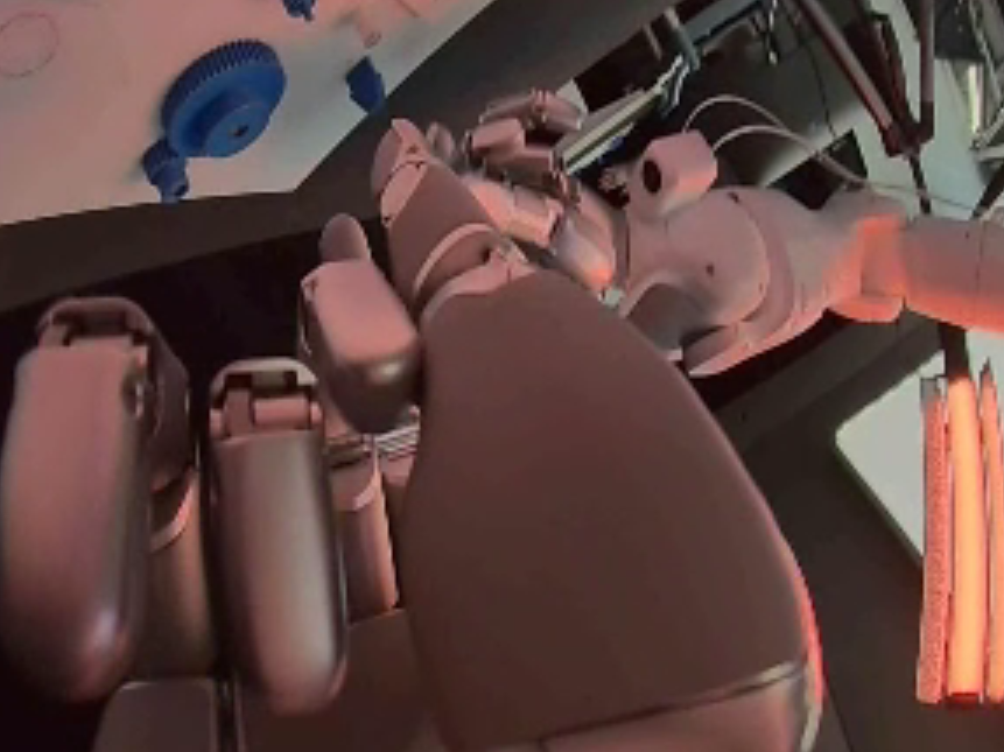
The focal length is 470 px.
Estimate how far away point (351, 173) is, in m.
0.455
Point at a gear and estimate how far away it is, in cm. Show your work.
Pixel: (222, 106)
Endpoints: (174, 150), (276, 48)
Size in the image = √((276 - 174)² + (150 - 48)²) = 144 px
Actual size ≈ 6.1 cm
Distance from the camera = focal length · actual size / size in the image = 470 · 6.1 / 144 = 19.9 cm
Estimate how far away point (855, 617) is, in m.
1.213
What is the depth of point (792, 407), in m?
2.363
